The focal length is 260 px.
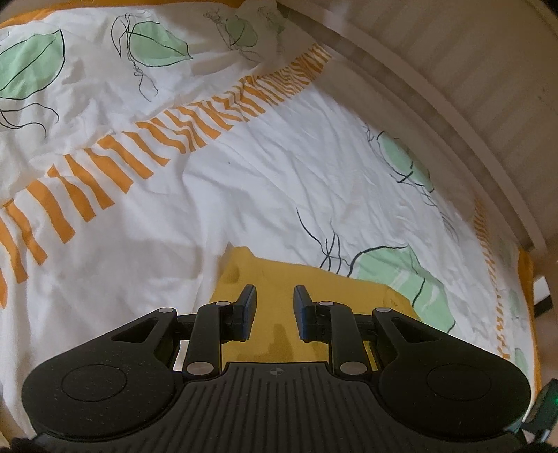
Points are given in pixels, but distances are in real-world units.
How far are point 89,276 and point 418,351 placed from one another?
227 millimetres

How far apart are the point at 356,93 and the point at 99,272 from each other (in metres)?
0.878

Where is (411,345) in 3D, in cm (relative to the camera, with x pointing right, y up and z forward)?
(4.2, -3.4, 6.6)

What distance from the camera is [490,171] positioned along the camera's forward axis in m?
0.795

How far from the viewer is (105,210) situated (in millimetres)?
208

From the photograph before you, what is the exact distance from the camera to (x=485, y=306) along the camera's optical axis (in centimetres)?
46.5

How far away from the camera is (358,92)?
2.492 feet

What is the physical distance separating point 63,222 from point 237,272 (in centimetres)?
17.7

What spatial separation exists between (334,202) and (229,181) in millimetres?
173

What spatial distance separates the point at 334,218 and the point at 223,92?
30.3 cm

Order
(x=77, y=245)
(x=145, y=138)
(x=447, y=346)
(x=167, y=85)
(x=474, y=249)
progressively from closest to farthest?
1. (x=447, y=346)
2. (x=77, y=245)
3. (x=145, y=138)
4. (x=167, y=85)
5. (x=474, y=249)

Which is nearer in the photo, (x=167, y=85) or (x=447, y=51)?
(x=167, y=85)

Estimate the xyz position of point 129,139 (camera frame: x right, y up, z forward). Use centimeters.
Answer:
(-17.4, 11.3, 26.2)

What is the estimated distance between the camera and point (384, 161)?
0.615 m

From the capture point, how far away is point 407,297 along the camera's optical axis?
1.171 ft

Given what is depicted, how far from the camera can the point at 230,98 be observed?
42.1cm

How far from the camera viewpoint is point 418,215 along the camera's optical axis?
52.8cm

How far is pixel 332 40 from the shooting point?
812mm

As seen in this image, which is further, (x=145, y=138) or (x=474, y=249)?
(x=474, y=249)

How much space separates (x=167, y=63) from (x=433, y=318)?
643 mm

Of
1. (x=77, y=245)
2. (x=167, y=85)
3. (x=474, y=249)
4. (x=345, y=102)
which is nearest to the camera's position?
(x=77, y=245)

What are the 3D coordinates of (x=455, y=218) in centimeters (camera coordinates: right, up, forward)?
(54.1, 4.6, 64.3)

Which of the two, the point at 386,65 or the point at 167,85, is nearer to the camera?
the point at 167,85
